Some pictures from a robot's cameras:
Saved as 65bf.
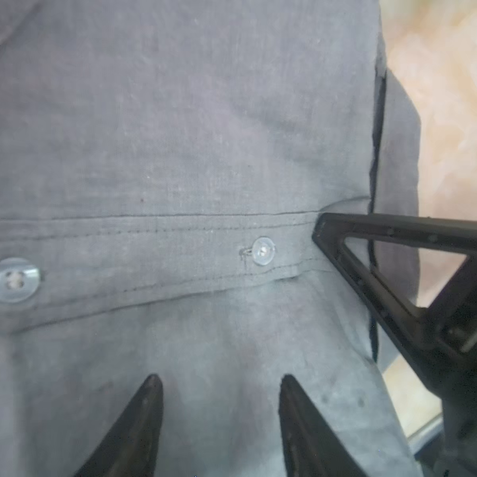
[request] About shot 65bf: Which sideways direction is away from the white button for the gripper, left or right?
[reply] Right
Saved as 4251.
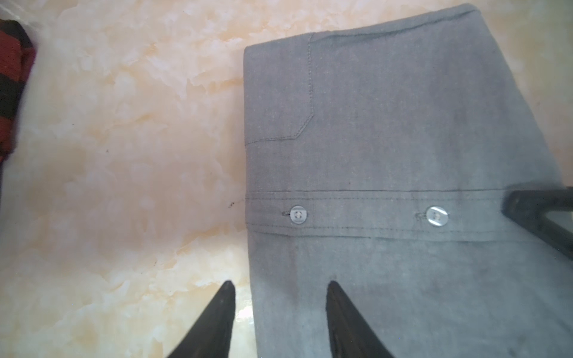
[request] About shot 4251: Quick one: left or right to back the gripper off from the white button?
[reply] Left
